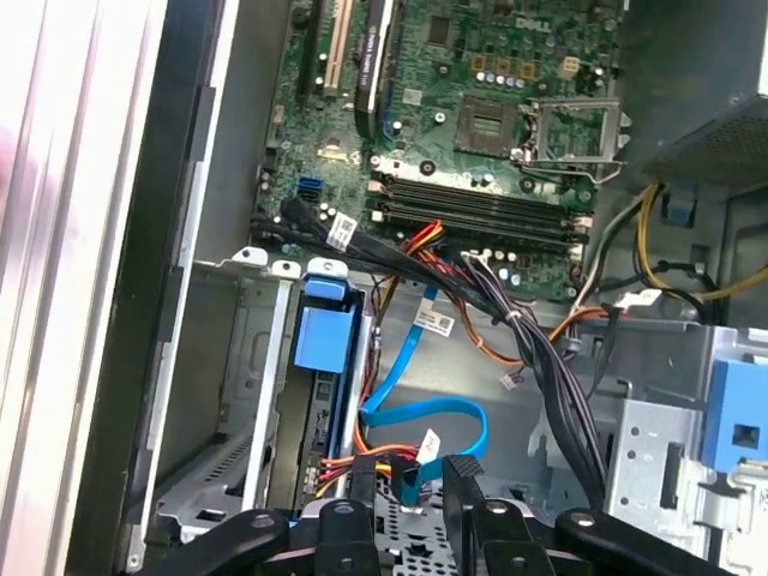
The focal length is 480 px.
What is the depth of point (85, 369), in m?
0.364
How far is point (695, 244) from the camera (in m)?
0.360
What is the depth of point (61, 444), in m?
0.362
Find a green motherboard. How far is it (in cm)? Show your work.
Location: (465, 113)
Edges: (276, 95), (611, 156)
Apparent size = √((611 − 276)² + (156 − 95)²) = 341 px
Real size ≈ 24.4 cm
Depth = focal length × real size ÷ apparent size = 480 × 24.4 ÷ 341 = 34.3 cm
